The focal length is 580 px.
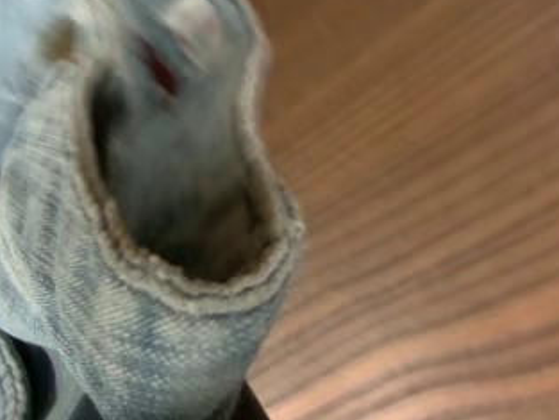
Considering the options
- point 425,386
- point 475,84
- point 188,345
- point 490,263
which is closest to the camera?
point 188,345

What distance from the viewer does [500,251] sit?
0.754 ft

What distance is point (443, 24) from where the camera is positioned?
0.21 m

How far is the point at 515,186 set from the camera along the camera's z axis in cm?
22.1

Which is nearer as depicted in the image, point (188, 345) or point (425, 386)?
point (188, 345)

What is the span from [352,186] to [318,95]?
38mm

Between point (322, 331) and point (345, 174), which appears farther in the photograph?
point (322, 331)

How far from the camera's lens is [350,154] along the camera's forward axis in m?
0.23

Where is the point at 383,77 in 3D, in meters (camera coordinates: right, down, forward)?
(0.037, -0.049, 0.218)

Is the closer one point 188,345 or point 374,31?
point 188,345

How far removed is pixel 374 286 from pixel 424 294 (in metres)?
0.02

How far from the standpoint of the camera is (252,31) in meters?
0.22

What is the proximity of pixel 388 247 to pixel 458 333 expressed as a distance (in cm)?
4.3

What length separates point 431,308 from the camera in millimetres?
243

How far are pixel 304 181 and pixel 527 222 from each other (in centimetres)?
8.0

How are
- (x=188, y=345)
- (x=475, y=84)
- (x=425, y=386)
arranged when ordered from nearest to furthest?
(x=188, y=345)
(x=475, y=84)
(x=425, y=386)

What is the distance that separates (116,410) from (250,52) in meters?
0.18

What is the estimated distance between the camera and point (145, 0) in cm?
22.4

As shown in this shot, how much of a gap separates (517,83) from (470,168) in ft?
0.11

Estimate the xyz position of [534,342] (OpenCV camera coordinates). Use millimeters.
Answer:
(93, 48, 238)

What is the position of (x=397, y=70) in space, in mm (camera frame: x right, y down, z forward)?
(41, -51, 216)

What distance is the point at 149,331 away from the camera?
7.0 cm

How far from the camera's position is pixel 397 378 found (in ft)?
0.84
